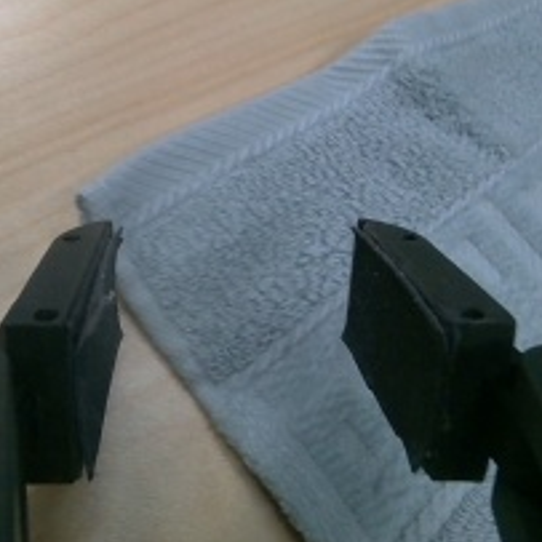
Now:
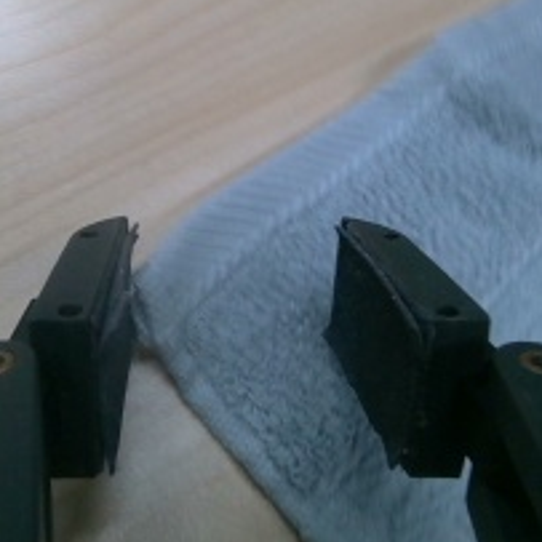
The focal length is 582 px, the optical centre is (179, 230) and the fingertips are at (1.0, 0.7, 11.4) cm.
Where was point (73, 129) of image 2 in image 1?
[8, 114]
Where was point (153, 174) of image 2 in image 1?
[82, 162]
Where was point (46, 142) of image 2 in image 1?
out of view
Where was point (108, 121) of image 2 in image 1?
[42, 108]
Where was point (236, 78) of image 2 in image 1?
[171, 73]
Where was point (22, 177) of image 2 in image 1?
out of view
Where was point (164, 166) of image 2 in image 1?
[93, 153]
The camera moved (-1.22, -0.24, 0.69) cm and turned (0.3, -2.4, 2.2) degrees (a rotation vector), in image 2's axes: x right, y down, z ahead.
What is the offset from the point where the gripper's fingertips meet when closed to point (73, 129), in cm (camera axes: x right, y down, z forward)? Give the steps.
Match in image 1: (8, 114)
Lens distortion: small
Without the rotation = (8, 114) rotated by (-0.3, 2.4, -2.2) degrees = (30, 125)
Shift in x = 30 - 73 = -43 px
Pixels from centre = 30 - 179 = -149 px
Depth = (focal length * move right - pixels from centre * move ahead) / shift = (582 * (-1.22) - (-149) * 0.69) / (-43) = (-710.04 - (-102.81)) / (-43) = -607.23 / (-43) = 14.1 cm
Right of the camera = (x - centre x) * depth / focal length = (73 - 179) * 14.1 / 582 = -2.6 cm
Down from the camera = (y - centre y) * depth / focal length = (129 - 230) * 14.1 / 582 = -2.4 cm
From the fingertips = (right, down, depth) - fingertips = (-2.6, -2.4, 14.1) - (1.0, 0.7, 11.4) = (-3.6, -3.1, 2.7) cm
Between the fingers? no
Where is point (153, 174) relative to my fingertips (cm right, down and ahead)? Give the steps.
Match in image 1: (82, 162)
Lens distortion: small
Without the rotation = (82, 162) rotated by (-0.3, 2.4, -2.2) degrees = (104, 169)
Shift in x = 104 - 153 = -49 px
Pixels from centre = 104 - 179 = -75 px
Depth = (focal length * move right - pixels from centre * move ahead) / shift = (582 * (-1.22) - (-75) * 0.69) / (-49) = (-710.04 - (-51.75)) / (-49) = -658.29 / (-49) = 13.4 cm
Right of the camera = (x - centre x) * depth / focal length = (153 - 179) * 13.4 / 582 = -0.6 cm
Down from the camera = (y - centre y) * depth / focal length = (174 - 230) * 13.4 / 582 = -1.3 cm
From the fingertips = (right, down, depth) - fingertips = (-0.6, -1.3, 13.4) - (1.0, 0.7, 11.4) = (-1.6, -2.0, 2.0) cm
Between the fingers? no
